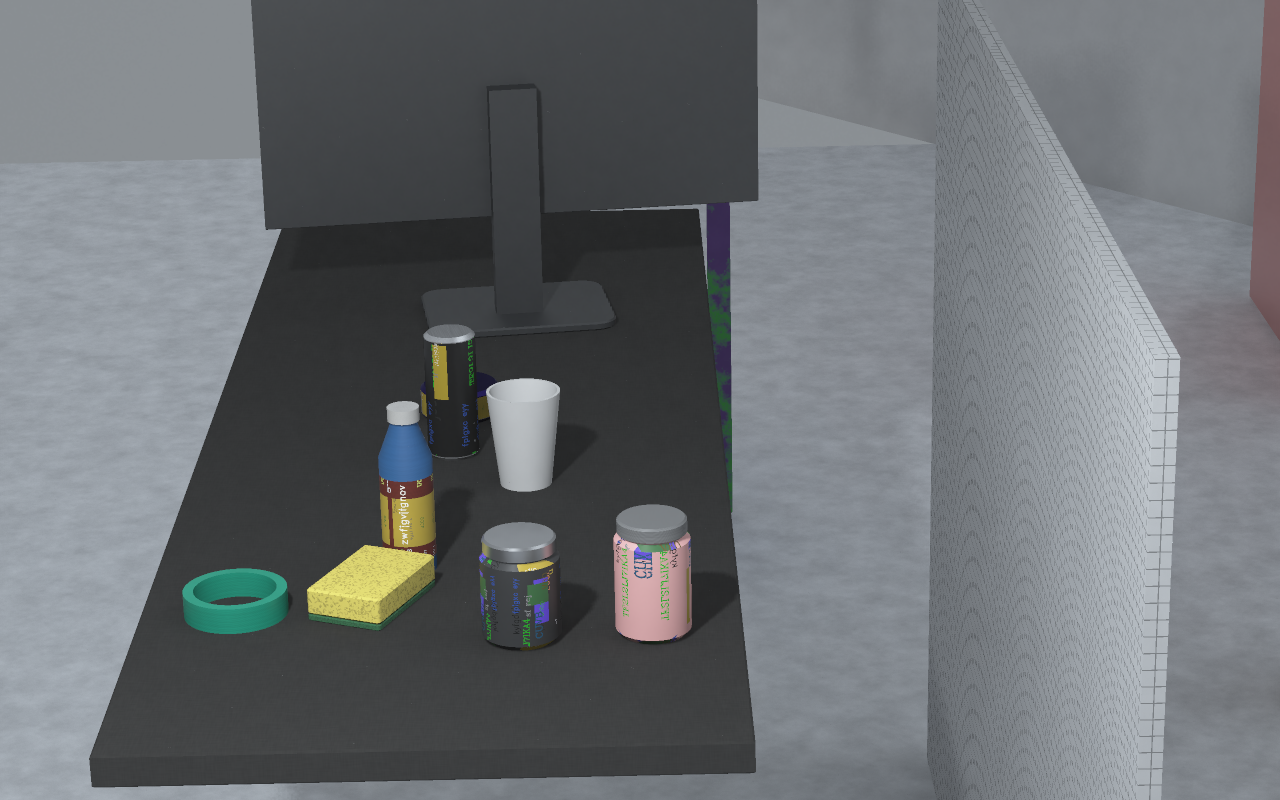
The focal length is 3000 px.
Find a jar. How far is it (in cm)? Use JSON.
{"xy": [652, 574], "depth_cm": 263.0}
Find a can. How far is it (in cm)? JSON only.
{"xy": [451, 392], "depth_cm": 307.5}
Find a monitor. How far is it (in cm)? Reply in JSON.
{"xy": [504, 125], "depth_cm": 346.0}
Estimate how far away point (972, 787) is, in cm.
369.8
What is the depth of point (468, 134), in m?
3.484
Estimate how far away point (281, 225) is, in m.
3.487
